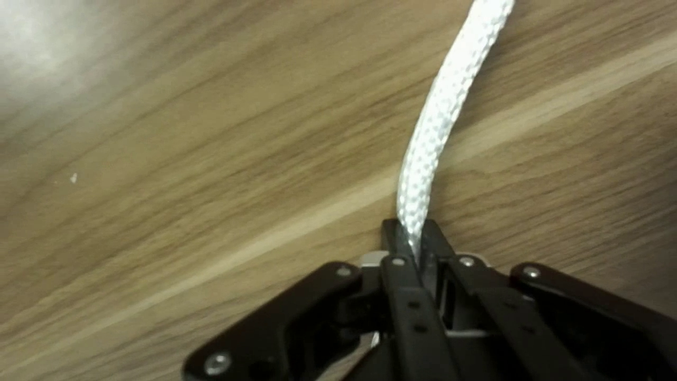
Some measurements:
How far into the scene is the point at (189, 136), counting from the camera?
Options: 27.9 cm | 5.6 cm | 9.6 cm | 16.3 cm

16.3 cm

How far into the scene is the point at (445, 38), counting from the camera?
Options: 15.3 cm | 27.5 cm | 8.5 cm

15.3 cm

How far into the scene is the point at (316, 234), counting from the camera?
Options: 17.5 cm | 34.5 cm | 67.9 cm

17.5 cm

